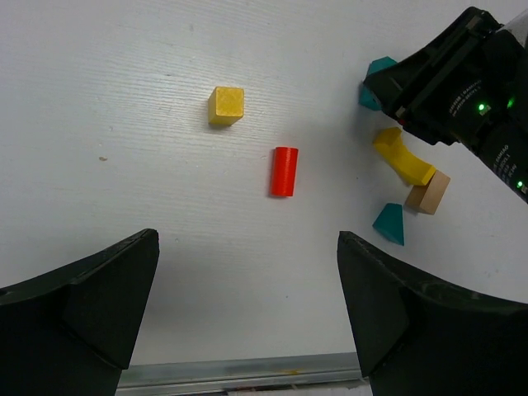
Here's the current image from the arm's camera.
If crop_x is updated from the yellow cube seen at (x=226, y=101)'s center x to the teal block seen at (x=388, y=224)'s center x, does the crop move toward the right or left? right
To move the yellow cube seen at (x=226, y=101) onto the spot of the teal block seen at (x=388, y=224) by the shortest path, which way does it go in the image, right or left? right
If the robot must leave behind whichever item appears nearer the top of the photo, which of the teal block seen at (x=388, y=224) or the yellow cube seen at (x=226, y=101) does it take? the teal block
